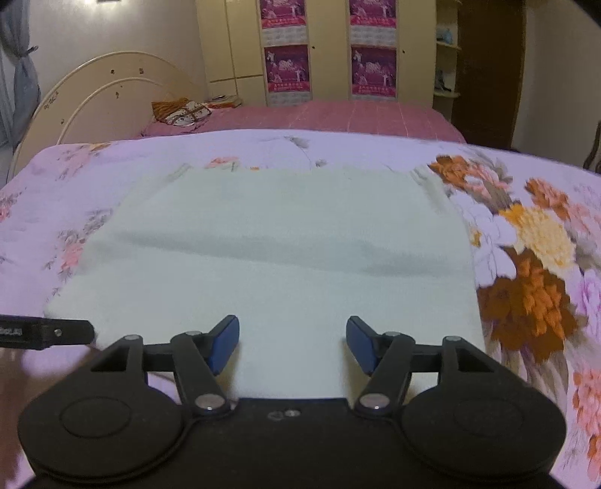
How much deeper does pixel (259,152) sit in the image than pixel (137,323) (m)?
0.241 m
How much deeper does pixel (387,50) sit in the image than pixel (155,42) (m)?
0.376 m
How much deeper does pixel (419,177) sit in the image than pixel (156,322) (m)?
0.146 m
